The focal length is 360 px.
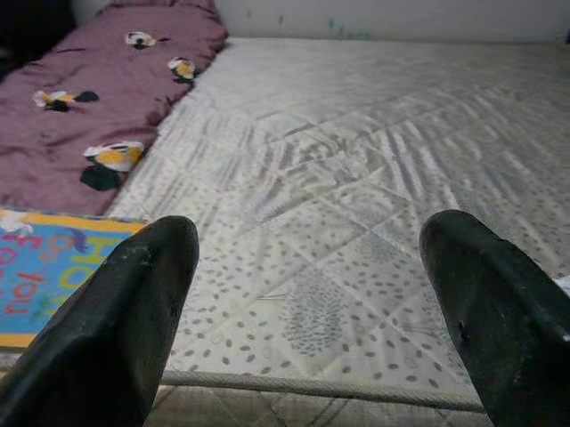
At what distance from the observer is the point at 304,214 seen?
477 millimetres

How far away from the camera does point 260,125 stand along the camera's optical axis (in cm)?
70.1

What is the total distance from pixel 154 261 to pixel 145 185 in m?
0.506

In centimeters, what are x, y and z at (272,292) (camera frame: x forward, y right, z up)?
(37.4, -1.4, -8.0)

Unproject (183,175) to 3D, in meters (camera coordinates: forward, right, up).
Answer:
(0.558, -0.159, 0.061)

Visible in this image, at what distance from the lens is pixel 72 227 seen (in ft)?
1.375

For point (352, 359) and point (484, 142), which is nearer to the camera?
point (352, 359)

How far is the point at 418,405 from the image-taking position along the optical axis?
289mm

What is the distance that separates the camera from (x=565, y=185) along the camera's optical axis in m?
0.539

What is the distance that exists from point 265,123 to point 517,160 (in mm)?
453

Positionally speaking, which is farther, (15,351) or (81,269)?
(81,269)

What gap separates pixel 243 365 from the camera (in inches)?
12.35

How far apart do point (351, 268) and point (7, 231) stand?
15.25 inches

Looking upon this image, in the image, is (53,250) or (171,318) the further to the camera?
(53,250)

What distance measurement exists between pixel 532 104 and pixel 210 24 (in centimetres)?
92.9

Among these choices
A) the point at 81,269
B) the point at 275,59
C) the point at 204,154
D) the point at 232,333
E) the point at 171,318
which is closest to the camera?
the point at 171,318

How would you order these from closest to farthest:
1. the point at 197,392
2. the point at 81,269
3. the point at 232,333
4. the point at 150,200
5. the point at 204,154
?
the point at 197,392
the point at 232,333
the point at 81,269
the point at 150,200
the point at 204,154

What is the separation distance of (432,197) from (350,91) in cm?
43.7

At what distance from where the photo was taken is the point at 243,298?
369 mm

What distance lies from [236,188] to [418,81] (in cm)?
63.8

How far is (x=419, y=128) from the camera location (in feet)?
2.286

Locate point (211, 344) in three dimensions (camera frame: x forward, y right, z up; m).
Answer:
(0.329, -0.068, -0.119)

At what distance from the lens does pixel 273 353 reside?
0.321 m
